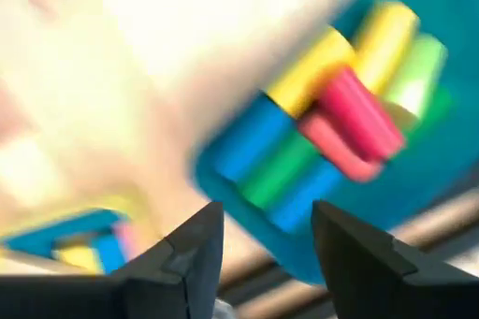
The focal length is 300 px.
1. If the yellow cylinder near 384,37 stays put, which way does the blue block near 254,132 go to reach it, right or left?
[A] left [B] right
B
2. do the fingertips undershoot the yellow cylinder when the gripper goes 10 inches forward?
[A] No [B] Yes
A
3. Determine whether the yellow cylinder is down or up from the blue block near 254,132 in the image.
[A] up [B] down
A
